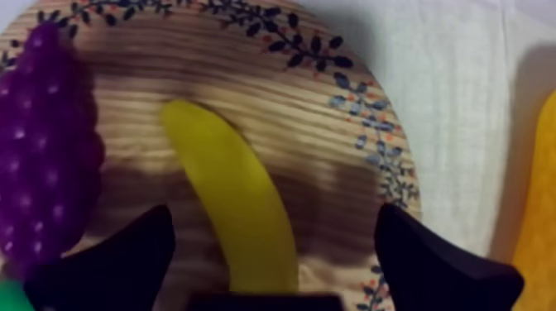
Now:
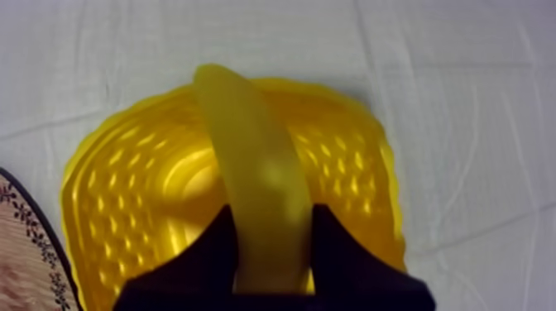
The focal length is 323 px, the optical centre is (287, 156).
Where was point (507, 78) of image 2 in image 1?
out of view
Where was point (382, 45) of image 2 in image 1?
out of view
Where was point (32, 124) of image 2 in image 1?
out of view
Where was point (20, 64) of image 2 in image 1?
out of view
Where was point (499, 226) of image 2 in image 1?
out of view
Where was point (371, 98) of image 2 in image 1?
out of view
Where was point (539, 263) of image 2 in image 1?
out of view
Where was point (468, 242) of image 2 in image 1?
out of view
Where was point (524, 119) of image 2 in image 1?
out of view
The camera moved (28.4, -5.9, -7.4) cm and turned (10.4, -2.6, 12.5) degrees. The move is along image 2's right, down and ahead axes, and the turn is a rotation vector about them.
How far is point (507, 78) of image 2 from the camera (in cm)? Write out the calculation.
Same point in image 1: out of view, so can't triangulate
Estimated depth ≈ 29.8 cm
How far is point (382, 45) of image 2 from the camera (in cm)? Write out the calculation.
Same point in image 1: out of view, so can't triangulate
Estimated depth ≈ 28.2 cm
